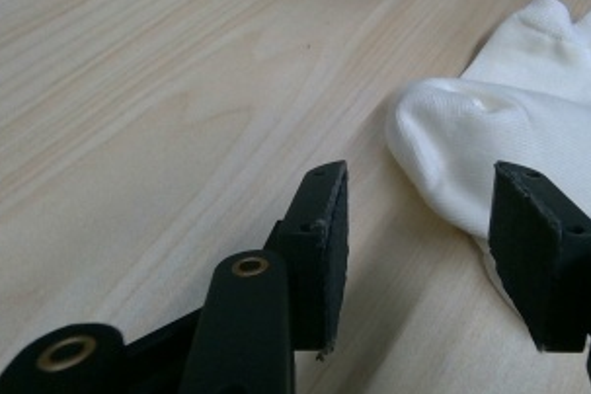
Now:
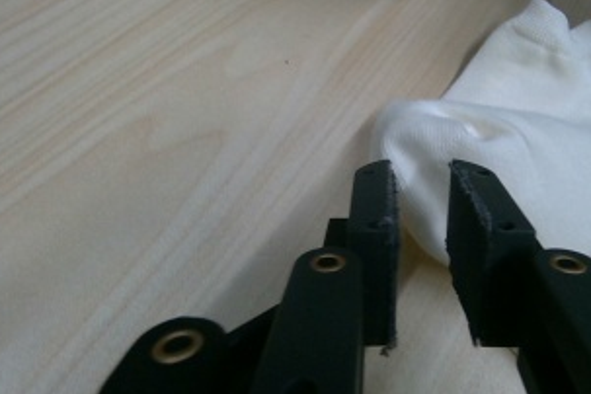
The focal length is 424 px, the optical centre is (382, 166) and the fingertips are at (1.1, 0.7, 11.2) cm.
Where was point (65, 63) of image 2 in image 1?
[111, 45]
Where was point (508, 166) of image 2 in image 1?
[510, 136]
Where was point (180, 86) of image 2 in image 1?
[213, 66]
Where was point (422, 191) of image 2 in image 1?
[432, 159]
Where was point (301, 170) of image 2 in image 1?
[322, 142]
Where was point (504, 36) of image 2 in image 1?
[511, 26]
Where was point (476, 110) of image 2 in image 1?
[484, 86]
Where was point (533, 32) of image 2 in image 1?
[538, 22]
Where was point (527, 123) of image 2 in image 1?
[531, 100]
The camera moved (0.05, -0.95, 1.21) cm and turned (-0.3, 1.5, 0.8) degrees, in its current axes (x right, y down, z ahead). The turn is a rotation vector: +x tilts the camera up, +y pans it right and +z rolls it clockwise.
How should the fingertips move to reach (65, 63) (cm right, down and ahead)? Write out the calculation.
In image 1: (111, 45)
Lens distortion: small
Without the rotation = (111, 45) rotated by (0.3, -1.5, -0.8) degrees = (93, 44)
Parallax in x = 93 − 65 = 28 px
Pixels from centre = 93 − 382 = -289 px
Depth = (focal length × move right − pixels from centre × move ahead) / parallax = (424 × 0.05 − (-289) × 1.21) / 28 = (21.2 − (-349.69)) / 28 = 370.89 / 28 = 13.2 cm
Right of the camera ≈ -10.0 cm
Down from the camera ≈ -3.3 cm
From the fingertips = (right, down, depth) − fingertips = (-10.0, -3.3, 13.2) − (1.1, 0.7, 11.2) = (-11.1, -4.0, 2.0) cm
Would closing now pinch that exact spot? no
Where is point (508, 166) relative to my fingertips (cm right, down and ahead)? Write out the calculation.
In image 1: (510, 136)
Lens distortion: small
Without the rotation = (510, 136) rotated by (0.3, -1.5, -0.8) degrees = (498, 132)
Parallax in y = 132 − 166 = -34 px
Pixels from centre = 132 − 166 = -34 px
Depth = (focal length × move down − pixels from centre × move ahead) / parallax = (424 × (-0.95) − (-34) × 1.21) / (-34) = (-402.8 − (-41.14)) / (-34) = -361.66 / (-34) = 10.6 cm
Right of the camera = (x − centre x) × depth / focal length = (508 − 382) × 10.6 / 424 = 3.1 cm
Down from the camera = (y − centre y) × depth / focal length = (166 − 166) × 10.6 / 424 = 0.0 cm
From the fingertips = (right, down, depth) − fingertips = (3.1, 0.0, 10.6) − (1.1, 0.7, 11.2) = (2.0, -0.7, -0.6) cm
Would closing now pinch that exact spot? maybe
